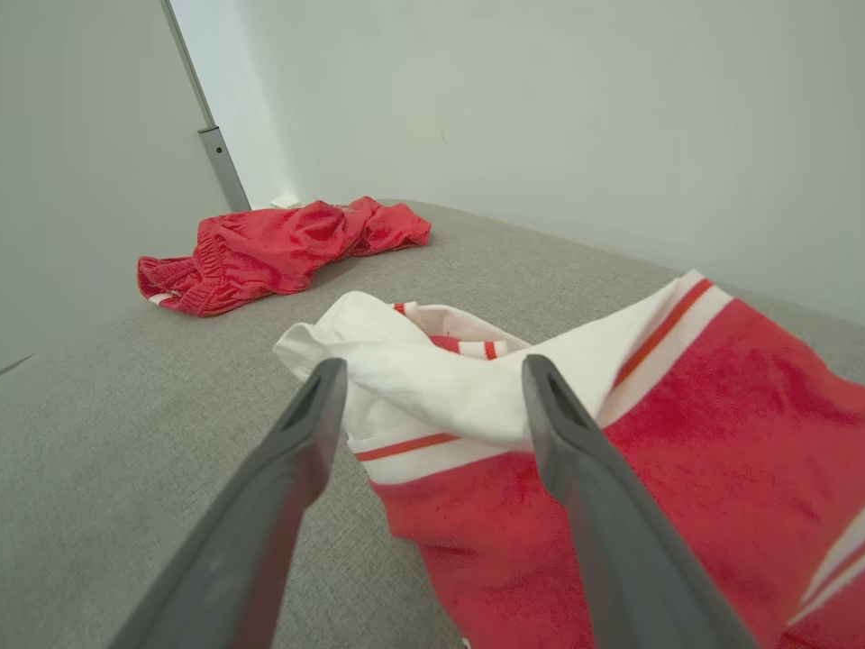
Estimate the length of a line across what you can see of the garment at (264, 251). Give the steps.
Actual size ~ 25.6 cm
Opposite edges: (139, 287), (411, 210)
Size in the image = sqrt((411 - 139)**2 + (287 - 210)**2) = 283 px
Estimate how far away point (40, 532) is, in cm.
23.0
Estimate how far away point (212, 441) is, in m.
0.251
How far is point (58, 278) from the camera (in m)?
0.859
